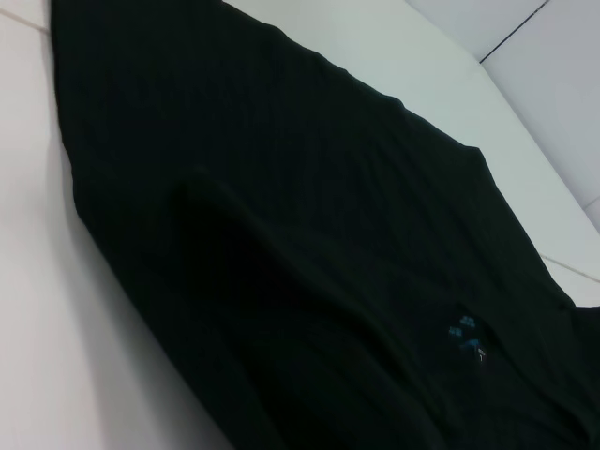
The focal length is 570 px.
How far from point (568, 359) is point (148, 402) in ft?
1.285

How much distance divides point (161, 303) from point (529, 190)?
652mm

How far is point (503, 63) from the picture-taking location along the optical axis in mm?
1081

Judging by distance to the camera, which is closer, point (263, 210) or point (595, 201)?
point (263, 210)

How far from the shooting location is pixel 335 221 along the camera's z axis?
0.359m

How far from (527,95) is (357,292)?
861mm

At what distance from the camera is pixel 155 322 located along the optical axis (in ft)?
0.723

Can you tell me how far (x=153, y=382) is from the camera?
0.680 ft

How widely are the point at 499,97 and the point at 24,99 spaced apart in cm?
93.1

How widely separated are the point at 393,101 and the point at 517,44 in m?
0.629

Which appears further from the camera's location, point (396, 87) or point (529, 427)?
point (396, 87)

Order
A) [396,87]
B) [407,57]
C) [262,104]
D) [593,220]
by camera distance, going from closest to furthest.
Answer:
[262,104] < [396,87] < [407,57] < [593,220]

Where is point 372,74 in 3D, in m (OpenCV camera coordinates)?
(0.085, -0.166, 0.614)

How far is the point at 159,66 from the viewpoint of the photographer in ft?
1.069

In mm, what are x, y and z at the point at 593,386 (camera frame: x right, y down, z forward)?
(244, 128, 468)

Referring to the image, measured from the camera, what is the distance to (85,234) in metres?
0.227

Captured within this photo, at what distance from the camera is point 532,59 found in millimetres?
1039

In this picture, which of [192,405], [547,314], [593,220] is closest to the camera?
[192,405]

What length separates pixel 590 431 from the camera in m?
0.407

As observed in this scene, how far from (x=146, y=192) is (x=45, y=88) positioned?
0.068 meters

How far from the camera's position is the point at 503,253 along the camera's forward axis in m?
0.526

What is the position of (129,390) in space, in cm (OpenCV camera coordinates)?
(-5.6, 5.6, 19.9)

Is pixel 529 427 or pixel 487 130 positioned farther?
pixel 487 130
